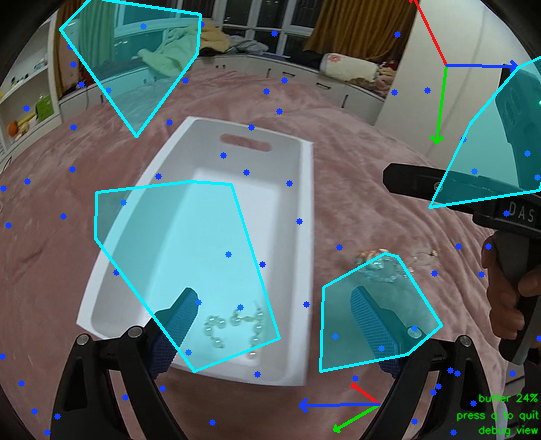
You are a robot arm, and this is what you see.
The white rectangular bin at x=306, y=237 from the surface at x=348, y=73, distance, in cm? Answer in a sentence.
In the real scene, the white rectangular bin at x=306, y=237 and the surface at x=348, y=73 are separated by 162.5 cm, point to point.
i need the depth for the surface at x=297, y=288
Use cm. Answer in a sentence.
Measured from the camera, the surface at x=297, y=288 is 16.0 cm away.
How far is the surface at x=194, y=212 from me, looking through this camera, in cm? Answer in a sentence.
In this image, the depth of the surface at x=194, y=212 is roughly 28.4 cm.
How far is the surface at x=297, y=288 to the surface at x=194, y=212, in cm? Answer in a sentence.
distance from the surface at x=297, y=288 to the surface at x=194, y=212 is roughly 19.6 cm
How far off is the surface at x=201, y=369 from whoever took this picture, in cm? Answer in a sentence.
The camera sees the surface at x=201, y=369 at a depth of 11.5 cm.
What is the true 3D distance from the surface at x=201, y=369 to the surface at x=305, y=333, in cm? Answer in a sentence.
The surface at x=305, y=333 lies at a distance from the surface at x=201, y=369 of about 8.1 cm.
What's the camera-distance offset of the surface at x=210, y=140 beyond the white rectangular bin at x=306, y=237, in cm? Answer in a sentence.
The distance from the camera to the surface at x=210, y=140 exceeds that to the white rectangular bin at x=306, y=237 by 9.3 cm.
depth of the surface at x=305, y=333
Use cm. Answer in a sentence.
Seen from the camera, the surface at x=305, y=333 lies at a depth of 14.1 cm.
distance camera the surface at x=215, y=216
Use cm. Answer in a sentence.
The distance from the camera to the surface at x=215, y=216 is 28.8 cm.
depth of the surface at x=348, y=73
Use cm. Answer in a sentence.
The image puts the surface at x=348, y=73 at a depth of 114.1 cm.
